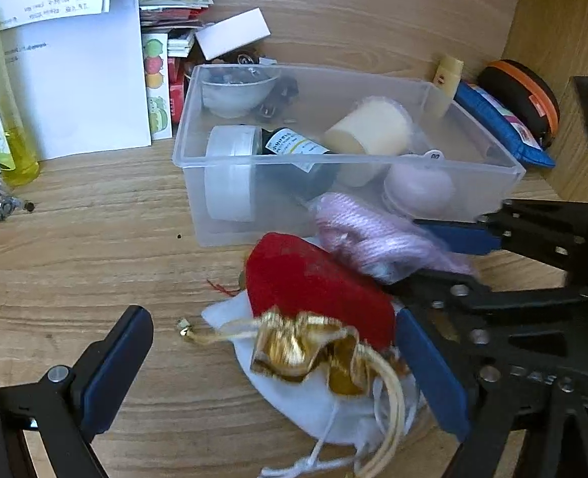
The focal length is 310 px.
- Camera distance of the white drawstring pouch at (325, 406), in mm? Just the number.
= 114
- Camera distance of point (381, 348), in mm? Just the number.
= 114
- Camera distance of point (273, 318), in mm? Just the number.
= 113
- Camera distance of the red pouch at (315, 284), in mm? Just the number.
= 124
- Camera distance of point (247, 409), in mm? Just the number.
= 140
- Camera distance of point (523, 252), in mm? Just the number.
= 140
